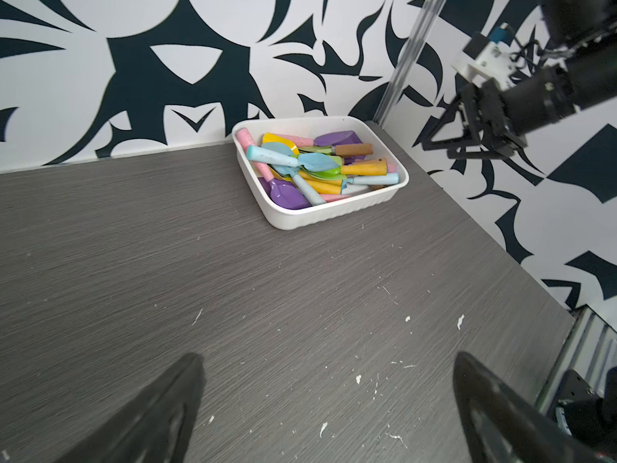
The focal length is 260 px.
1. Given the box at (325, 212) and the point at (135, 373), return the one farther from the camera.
The box at (325, 212)
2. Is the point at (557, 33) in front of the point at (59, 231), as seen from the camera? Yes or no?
Yes
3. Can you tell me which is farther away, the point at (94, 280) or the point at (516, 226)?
The point at (516, 226)
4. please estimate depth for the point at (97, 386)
306 millimetres
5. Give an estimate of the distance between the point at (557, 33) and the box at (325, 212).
363 millimetres
